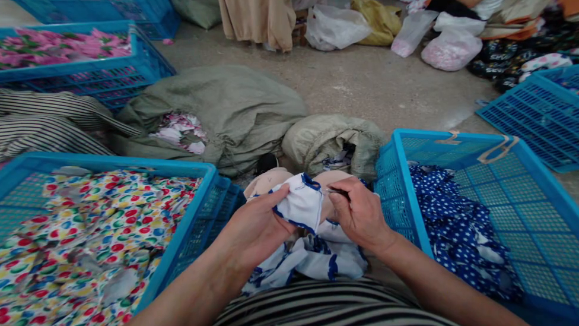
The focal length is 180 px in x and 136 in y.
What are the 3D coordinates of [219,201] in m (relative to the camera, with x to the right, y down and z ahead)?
(-0.213, 0.155, 0.654)

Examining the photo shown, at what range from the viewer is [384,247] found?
241 mm

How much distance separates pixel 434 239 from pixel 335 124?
631mm

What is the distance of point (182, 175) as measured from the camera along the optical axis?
0.670m

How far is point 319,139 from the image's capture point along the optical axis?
0.718m

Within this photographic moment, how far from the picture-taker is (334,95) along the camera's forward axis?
121.2 centimetres

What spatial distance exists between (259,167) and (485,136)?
0.956 meters

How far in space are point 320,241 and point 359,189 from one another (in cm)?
17.3

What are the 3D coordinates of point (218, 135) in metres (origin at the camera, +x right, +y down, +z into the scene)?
(-0.296, -0.158, 0.837)

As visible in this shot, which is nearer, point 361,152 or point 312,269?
point 312,269

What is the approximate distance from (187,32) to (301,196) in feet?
7.349

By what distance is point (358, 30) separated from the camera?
50.04 inches

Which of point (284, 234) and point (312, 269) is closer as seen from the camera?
point (284, 234)

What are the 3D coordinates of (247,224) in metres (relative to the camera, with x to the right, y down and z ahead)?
(-0.043, 0.087, 0.224)

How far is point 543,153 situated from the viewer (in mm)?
922

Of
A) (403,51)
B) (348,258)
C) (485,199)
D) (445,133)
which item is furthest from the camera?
(403,51)

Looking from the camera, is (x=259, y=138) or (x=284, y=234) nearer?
(x=284, y=234)

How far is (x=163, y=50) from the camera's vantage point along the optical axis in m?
1.495

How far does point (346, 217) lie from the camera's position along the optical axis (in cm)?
24.4

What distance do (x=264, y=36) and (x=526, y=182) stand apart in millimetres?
1820

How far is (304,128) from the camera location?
789mm

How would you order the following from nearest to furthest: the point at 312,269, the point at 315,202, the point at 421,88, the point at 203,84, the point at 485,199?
the point at 315,202, the point at 312,269, the point at 485,199, the point at 203,84, the point at 421,88

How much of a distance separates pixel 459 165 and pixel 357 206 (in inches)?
36.89
